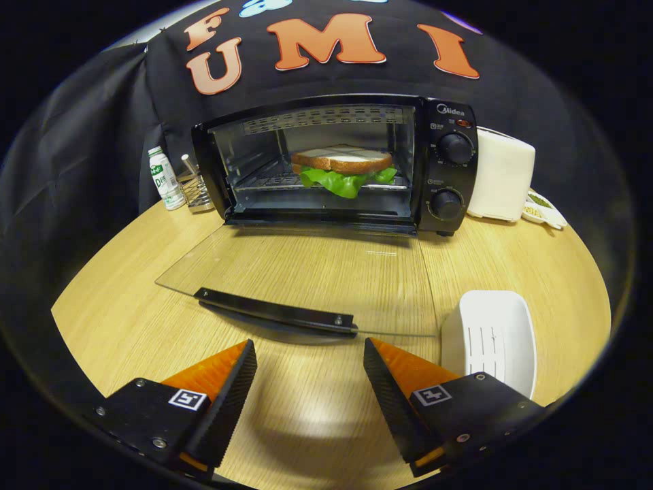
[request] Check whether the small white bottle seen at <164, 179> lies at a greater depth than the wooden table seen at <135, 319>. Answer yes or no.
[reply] Yes.
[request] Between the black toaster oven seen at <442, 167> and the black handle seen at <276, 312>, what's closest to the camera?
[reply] black handle
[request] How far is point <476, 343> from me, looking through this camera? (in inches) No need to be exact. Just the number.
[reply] 4
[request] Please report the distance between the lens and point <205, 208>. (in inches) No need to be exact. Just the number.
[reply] 15
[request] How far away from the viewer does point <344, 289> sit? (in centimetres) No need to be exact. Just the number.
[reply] 21
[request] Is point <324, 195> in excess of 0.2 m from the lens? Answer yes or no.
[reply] Yes.
